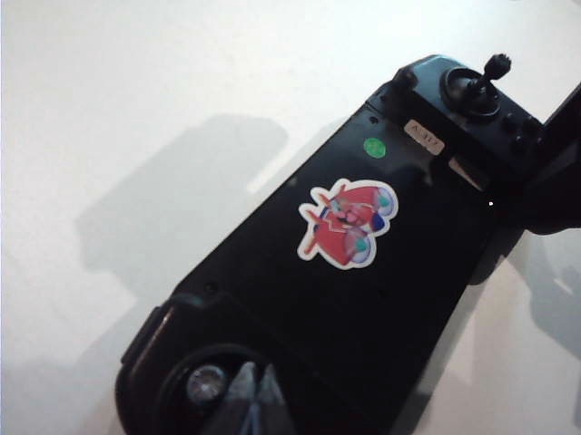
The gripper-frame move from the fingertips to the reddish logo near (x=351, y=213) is 2.9 centimetres to the right, 0.3 centimetres up and 7.7 centimetres forward.
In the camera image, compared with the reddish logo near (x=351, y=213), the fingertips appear lower.
